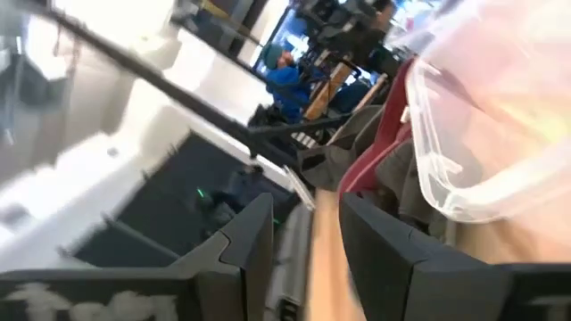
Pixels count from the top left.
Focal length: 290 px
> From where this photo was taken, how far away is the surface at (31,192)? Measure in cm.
The depth is 295.7 cm.
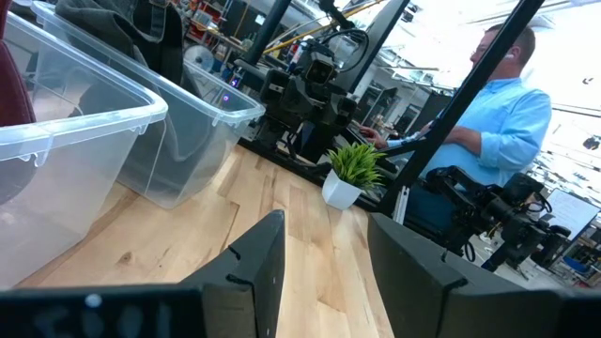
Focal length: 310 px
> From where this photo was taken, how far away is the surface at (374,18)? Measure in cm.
The depth is 91.5 cm.
